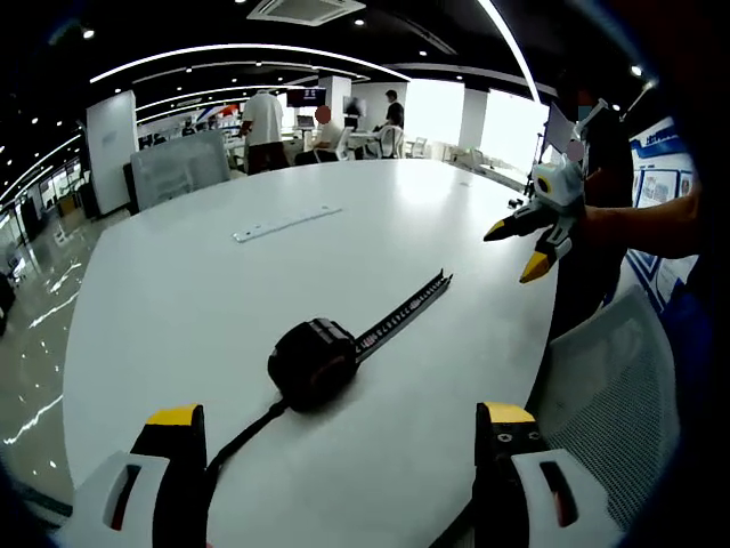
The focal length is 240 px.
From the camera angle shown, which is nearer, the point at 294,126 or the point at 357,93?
the point at 294,126

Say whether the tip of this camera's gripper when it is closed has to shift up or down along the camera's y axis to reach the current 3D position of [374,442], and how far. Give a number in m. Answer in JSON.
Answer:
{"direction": "down", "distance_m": 0.091}

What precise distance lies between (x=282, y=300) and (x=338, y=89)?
6385 millimetres

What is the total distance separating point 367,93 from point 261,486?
7436 millimetres

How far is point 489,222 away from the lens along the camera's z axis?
71.1cm

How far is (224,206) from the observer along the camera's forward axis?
642mm

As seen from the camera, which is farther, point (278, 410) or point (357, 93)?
point (357, 93)

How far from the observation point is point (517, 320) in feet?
1.14

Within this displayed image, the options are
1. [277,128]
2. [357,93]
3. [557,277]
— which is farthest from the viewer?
[357,93]

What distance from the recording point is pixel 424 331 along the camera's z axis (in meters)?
0.32

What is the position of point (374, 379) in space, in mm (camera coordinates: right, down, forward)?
(26, 102, 261)

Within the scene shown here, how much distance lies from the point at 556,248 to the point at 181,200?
1.07 metres

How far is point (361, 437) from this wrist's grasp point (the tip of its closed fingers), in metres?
0.13

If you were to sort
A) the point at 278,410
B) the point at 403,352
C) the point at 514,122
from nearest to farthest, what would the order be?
the point at 278,410 < the point at 403,352 < the point at 514,122

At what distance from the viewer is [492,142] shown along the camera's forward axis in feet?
12.74

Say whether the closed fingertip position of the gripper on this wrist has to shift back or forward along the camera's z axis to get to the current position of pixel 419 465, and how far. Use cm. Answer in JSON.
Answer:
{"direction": "forward", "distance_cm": 6.8}

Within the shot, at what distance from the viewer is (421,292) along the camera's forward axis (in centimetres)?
36.7

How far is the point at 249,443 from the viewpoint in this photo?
0.619ft

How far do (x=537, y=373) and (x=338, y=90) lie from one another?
6520mm

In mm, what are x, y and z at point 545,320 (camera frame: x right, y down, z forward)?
(366, 59, 350)

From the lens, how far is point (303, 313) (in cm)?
33.2

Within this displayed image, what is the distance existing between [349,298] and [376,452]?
22.1cm

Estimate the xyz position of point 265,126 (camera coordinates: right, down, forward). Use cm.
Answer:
(-102.6, -192.6, 228.8)

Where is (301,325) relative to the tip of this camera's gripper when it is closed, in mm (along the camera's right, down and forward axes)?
(-47, -26, 92)

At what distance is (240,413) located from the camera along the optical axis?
0.695ft

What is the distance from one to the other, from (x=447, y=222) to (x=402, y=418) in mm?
574

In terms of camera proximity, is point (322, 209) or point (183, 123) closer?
point (322, 209)
